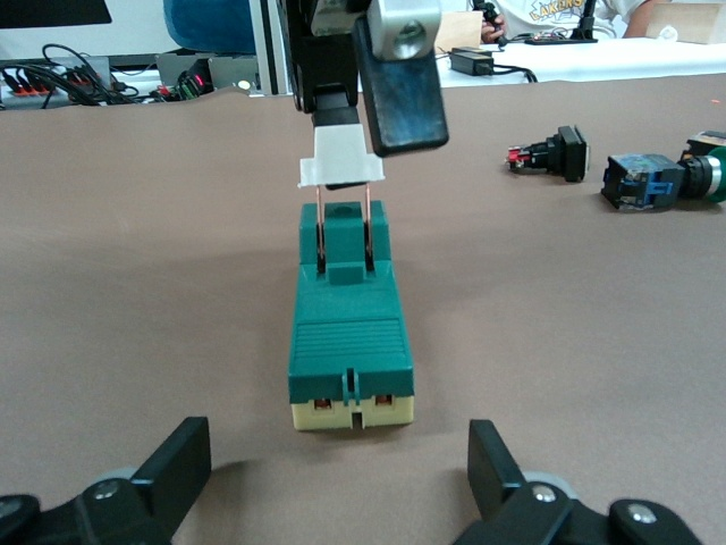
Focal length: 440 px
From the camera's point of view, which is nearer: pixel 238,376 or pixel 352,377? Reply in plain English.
Pixel 352,377 is closer.
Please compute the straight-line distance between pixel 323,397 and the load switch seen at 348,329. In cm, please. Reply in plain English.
Around 2.7 centimetres.
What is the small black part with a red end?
It looks like a panel push-button switch.
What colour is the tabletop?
The tabletop is brown.
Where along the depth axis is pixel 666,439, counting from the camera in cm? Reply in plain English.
I'd say 15.5 centimetres.
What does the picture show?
A robot gripper faces an electrical device on a brown work surface, with another arm's tool above it and more components nearby.
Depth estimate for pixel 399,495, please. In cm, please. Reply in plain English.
Roughly 14.0 centimetres from the viewpoint.
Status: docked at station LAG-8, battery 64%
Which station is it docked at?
It is docked at station LAG-8.
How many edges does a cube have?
Twelve edges
